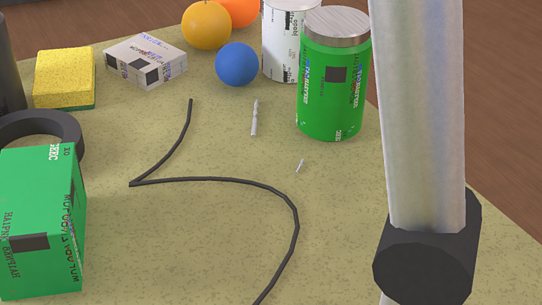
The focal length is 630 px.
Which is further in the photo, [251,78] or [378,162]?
[251,78]

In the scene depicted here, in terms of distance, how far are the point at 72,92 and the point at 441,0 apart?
55.7cm

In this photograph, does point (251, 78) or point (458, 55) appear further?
point (251, 78)

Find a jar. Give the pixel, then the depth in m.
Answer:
[333,72], 0.663 m

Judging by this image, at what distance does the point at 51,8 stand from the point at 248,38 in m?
1.68

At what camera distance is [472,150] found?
1719 mm

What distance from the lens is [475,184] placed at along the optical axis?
1.61m

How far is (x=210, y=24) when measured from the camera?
33.32 inches

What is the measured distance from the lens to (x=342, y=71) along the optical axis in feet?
2.17

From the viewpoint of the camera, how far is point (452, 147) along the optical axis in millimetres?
338

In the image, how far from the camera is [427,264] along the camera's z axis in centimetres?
36.8

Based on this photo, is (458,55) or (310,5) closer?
(458,55)

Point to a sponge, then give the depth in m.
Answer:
(65, 79), 0.765 m

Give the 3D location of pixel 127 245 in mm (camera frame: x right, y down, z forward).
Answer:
(-135, 88, 596)

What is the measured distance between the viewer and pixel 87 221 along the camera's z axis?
0.62 meters

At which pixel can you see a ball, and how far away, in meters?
(236,64), 0.777 meters

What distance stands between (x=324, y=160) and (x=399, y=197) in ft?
1.11

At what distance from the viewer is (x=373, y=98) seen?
6.280 feet

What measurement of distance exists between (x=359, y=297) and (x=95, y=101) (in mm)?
421

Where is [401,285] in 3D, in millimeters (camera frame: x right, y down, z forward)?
(80, 82, 387)
